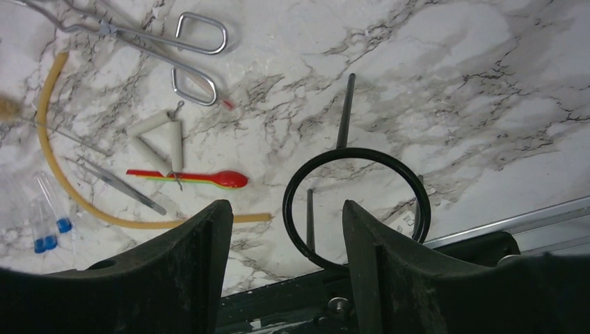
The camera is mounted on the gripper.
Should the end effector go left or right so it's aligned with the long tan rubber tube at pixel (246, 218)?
Left.
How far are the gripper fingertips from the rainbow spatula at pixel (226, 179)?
~17.9 centimeters.
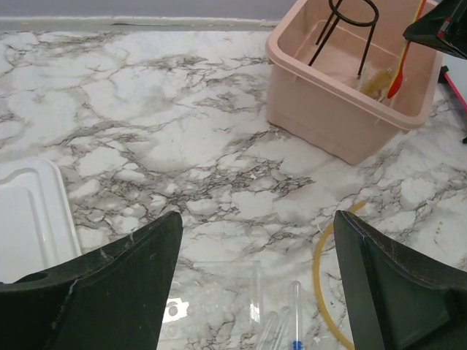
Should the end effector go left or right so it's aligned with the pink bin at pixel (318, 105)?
Right.
